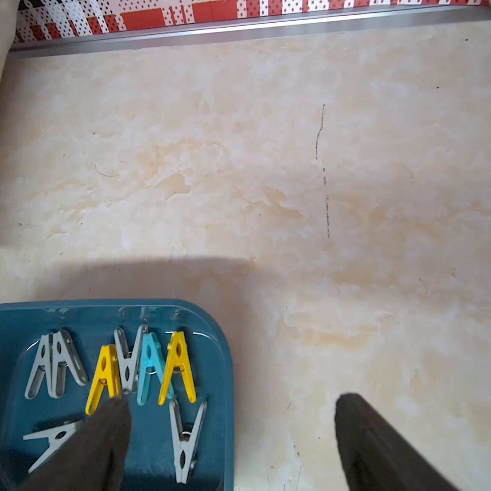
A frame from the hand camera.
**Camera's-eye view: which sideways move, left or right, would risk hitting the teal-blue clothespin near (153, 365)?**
left

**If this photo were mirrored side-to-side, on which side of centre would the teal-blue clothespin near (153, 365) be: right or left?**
right

